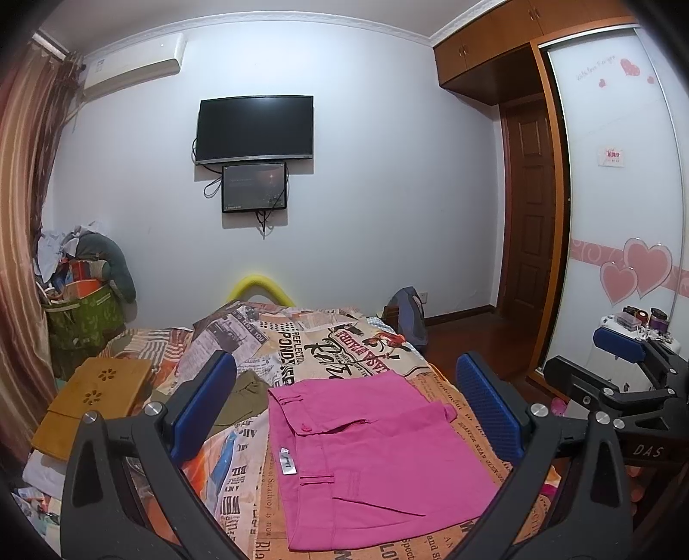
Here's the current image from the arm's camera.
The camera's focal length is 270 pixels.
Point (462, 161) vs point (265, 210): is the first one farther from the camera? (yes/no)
yes

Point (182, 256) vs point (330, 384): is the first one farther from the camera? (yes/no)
yes

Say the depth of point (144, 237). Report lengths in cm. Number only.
136

